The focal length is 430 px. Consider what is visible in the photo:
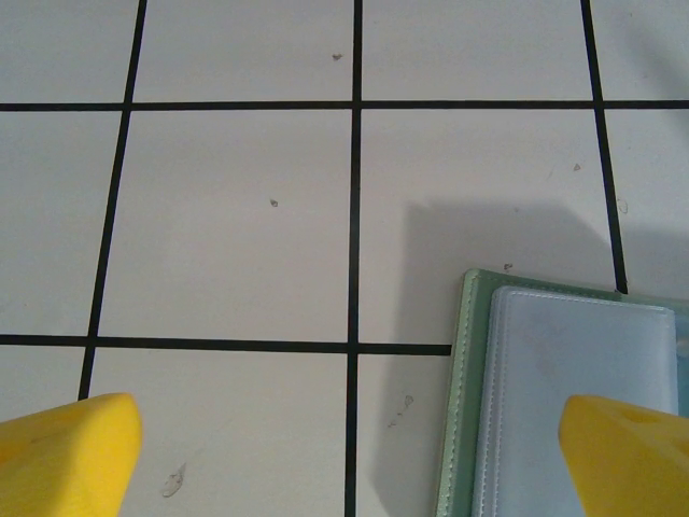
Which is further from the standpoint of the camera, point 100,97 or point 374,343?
point 100,97

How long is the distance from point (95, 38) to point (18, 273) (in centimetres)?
11.0

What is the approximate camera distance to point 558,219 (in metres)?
0.16

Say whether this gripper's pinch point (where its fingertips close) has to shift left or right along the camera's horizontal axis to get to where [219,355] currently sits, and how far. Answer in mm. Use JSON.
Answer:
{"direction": "left", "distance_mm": 47}

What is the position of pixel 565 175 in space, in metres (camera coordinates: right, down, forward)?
(0.089, -0.034, 0.168)

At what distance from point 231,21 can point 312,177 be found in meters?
0.09

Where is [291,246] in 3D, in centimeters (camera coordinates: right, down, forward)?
(-2.0, -0.6, 16.6)

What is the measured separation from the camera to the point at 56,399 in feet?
0.52

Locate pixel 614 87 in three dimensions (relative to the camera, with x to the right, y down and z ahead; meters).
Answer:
(0.113, -0.072, 0.176)

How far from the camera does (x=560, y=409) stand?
148mm

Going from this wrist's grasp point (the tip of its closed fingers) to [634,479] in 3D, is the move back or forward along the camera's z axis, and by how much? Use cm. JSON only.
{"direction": "back", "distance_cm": 2.2}

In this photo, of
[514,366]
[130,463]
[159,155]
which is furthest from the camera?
[159,155]

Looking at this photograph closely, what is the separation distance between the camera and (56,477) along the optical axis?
0.226 feet

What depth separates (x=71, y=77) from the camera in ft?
0.62

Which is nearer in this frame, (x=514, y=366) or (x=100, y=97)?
(x=514, y=366)

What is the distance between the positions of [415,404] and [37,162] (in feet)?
0.60

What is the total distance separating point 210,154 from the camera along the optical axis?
0.18 metres

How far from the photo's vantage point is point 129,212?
6.79 inches

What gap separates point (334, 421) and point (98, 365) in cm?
9.1

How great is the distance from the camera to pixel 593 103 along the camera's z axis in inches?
6.86

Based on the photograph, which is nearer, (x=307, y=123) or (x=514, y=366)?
(x=514, y=366)

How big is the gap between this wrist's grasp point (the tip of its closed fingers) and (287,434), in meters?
0.07

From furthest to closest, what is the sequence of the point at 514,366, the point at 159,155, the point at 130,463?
1. the point at 159,155
2. the point at 514,366
3. the point at 130,463

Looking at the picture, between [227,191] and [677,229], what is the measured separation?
0.577ft

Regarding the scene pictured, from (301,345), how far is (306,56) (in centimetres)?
12.4

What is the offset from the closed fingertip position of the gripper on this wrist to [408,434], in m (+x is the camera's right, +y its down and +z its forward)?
(0.022, 0.027, 0.056)

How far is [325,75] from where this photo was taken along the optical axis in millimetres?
183
